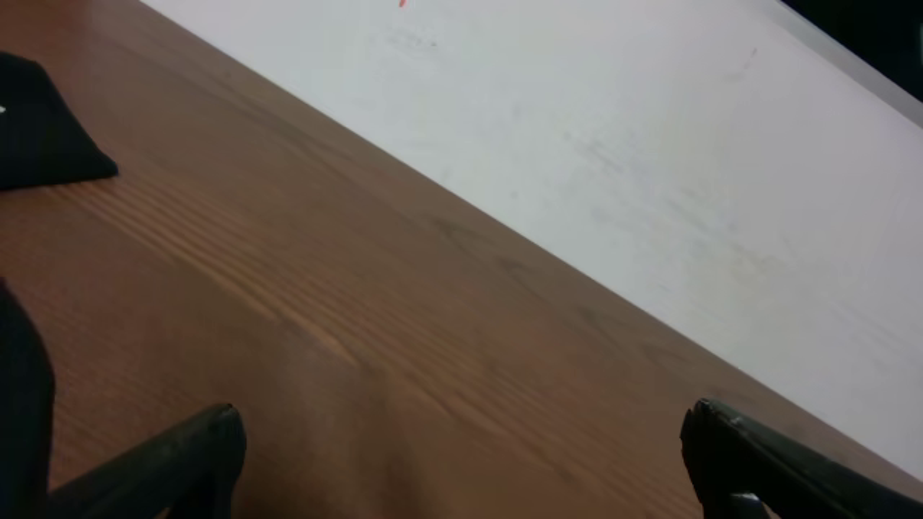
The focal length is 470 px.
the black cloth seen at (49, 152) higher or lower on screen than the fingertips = higher
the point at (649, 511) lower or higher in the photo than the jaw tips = lower
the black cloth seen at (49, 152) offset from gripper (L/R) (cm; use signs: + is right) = -27.7
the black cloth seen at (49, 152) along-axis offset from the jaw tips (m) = 0.238
